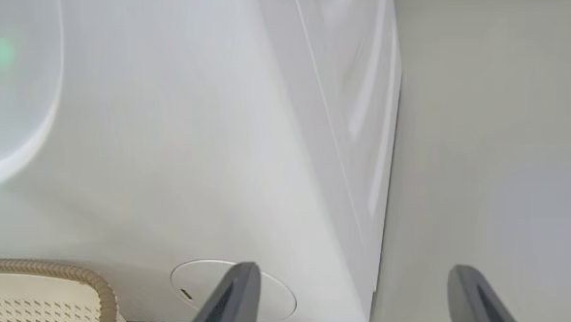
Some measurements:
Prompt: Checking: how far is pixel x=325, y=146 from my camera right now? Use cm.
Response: 28.8 centimetres

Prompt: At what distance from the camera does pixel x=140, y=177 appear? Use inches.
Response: 12.1 inches

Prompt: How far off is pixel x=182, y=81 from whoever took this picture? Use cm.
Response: 24.3 centimetres

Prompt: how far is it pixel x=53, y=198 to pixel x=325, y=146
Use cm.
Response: 19.5 centimetres

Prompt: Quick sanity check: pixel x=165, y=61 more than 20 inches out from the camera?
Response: no

